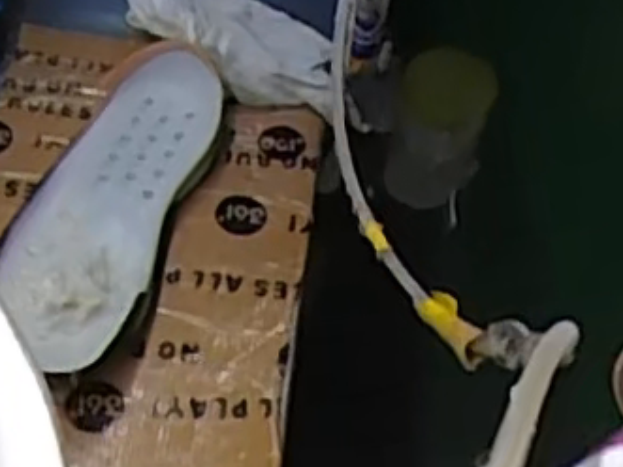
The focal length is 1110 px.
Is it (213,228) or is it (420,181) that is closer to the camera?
(213,228)

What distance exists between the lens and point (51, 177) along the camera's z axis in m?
0.707

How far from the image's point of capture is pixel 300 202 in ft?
2.444

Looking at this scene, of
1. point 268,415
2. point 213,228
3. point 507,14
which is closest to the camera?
point 268,415

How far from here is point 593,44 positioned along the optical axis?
1.147 m

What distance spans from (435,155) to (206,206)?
224 millimetres

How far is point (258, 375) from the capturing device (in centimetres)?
66.6

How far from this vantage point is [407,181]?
0.915m

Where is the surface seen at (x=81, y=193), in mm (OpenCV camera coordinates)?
(-145, -26, 699)

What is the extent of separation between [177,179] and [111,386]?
150mm

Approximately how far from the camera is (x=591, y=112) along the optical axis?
49.27 inches

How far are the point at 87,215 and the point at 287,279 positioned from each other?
132 mm

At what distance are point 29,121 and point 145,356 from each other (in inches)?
7.74

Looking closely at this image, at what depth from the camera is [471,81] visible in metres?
0.861

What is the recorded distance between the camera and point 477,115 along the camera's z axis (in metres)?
0.860

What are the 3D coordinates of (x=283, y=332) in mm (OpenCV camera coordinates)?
(-18, 61, 691)

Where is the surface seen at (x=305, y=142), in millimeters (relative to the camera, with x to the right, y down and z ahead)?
(-4, -64, 776)

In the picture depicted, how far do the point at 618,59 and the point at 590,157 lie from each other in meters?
0.112

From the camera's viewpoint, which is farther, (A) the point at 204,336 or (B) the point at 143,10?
(B) the point at 143,10

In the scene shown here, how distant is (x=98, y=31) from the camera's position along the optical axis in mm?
814

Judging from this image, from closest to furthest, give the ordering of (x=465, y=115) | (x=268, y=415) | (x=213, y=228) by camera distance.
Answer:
1. (x=268, y=415)
2. (x=213, y=228)
3. (x=465, y=115)

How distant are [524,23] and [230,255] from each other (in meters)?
0.459

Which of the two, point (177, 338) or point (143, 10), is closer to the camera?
point (177, 338)
